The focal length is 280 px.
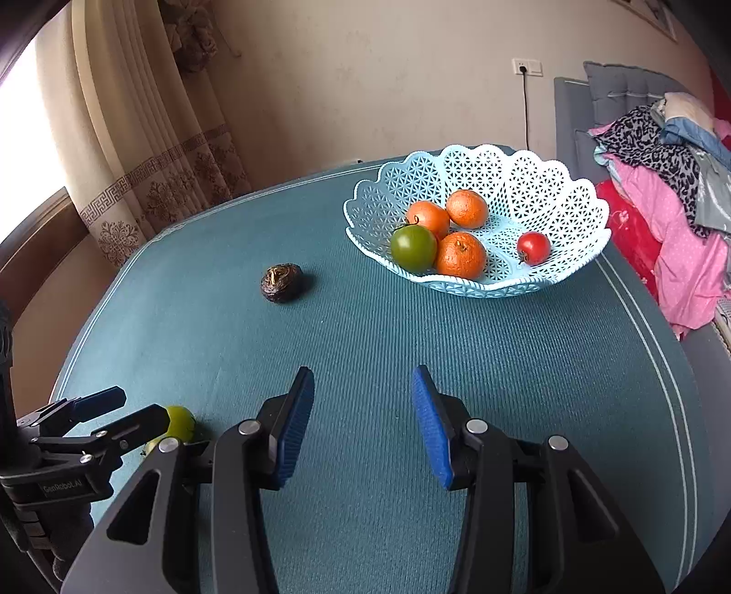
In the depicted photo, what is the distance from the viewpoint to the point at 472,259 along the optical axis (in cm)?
18.4

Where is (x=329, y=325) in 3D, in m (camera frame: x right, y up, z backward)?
(-0.025, -0.018, -0.215)

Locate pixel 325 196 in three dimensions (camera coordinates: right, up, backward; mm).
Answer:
(-55, 155, -394)

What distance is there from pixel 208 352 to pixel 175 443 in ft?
0.596

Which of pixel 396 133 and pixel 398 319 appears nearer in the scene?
pixel 398 319

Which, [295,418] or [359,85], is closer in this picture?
[295,418]

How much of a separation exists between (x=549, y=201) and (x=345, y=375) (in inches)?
9.55

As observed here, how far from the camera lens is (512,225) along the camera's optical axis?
0.778 ft

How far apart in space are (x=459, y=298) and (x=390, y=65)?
52.30 inches

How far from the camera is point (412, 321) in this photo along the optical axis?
0.651 ft

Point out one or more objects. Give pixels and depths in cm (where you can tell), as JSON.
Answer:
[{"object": "light-blue lattice basket", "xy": [366, 197], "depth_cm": 24.8}, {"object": "red tomato", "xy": [533, 248], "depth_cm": 18.4}, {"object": "green tomato", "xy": [181, 423], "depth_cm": 15.5}, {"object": "dark brown wrinkled fruit", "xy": [281, 283], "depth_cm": 23.5}, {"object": "curtain", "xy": [137, 160]}]

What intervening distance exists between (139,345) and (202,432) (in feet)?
0.579

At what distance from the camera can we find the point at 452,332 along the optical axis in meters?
0.183

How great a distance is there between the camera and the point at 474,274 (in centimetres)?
18.8

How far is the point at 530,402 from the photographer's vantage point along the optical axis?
0.438 feet

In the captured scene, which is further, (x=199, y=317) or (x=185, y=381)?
(x=199, y=317)

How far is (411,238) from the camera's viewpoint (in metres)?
0.188

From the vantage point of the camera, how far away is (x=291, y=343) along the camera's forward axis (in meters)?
0.211
